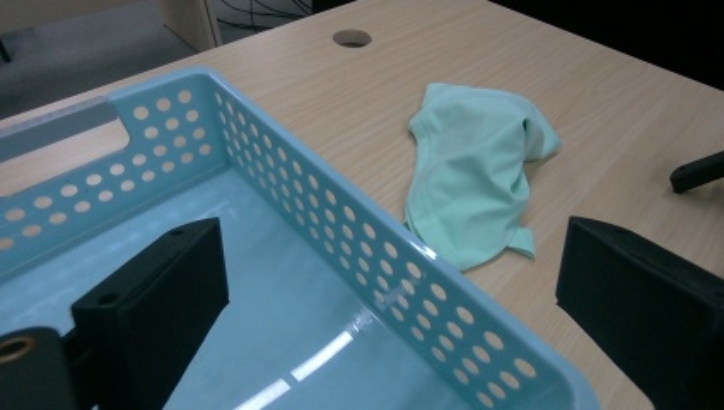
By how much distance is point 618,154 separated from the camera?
34.6cm

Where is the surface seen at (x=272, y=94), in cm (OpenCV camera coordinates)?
(-9.2, -11.4, 38.0)

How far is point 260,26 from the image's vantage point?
1.859 meters

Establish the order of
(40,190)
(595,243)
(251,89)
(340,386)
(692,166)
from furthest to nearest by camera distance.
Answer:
(251,89) → (692,166) → (40,190) → (340,386) → (595,243)

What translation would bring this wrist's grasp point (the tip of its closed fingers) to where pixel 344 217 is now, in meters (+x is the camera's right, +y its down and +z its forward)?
(-0.019, -0.001, 0.088)

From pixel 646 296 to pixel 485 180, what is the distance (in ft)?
0.635

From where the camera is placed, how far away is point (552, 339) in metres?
0.228

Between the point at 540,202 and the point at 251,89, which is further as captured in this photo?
the point at 251,89

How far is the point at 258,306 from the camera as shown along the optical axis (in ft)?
0.758

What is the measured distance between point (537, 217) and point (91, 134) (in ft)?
1.276

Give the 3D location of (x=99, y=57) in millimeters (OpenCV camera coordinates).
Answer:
(-1162, -656, 1628)

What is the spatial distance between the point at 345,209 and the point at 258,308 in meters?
0.090

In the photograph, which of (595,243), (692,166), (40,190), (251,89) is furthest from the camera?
(251,89)

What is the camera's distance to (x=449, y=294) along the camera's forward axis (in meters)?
0.163

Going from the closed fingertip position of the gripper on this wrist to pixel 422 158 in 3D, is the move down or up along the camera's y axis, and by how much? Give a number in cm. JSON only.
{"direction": "up", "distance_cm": 4.8}

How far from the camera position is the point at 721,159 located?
288 mm

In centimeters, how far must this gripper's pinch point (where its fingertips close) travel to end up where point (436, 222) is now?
16.1

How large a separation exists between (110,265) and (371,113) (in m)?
0.252

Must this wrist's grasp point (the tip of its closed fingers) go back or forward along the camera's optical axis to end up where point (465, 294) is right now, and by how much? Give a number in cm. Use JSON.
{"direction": "forward", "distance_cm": 4.2}

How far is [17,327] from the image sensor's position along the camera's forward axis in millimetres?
216

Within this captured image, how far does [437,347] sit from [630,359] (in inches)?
5.02

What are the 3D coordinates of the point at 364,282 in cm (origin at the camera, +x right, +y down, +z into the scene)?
(0.1, 4.6, 22.3)

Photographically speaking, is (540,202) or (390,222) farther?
(540,202)

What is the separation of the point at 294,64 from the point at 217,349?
319mm

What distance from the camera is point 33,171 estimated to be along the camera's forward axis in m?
0.299

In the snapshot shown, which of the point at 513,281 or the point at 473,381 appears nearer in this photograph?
the point at 473,381

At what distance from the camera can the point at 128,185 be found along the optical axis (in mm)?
263
